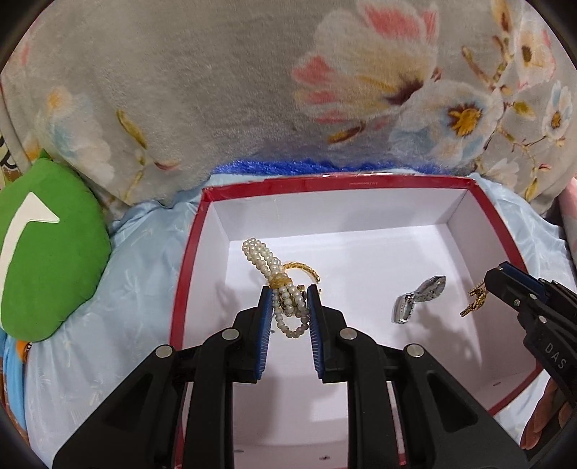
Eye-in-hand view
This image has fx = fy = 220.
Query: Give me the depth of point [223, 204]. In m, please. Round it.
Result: About 0.23 m from the camera.
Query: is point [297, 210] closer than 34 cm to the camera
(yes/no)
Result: Yes.
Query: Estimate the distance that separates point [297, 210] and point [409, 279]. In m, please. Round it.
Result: It's about 0.16 m.
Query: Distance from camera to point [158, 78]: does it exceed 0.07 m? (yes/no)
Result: Yes.
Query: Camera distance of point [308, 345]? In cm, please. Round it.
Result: It's 20 cm away.
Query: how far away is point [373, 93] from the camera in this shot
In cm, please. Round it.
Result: It's 22 cm away.
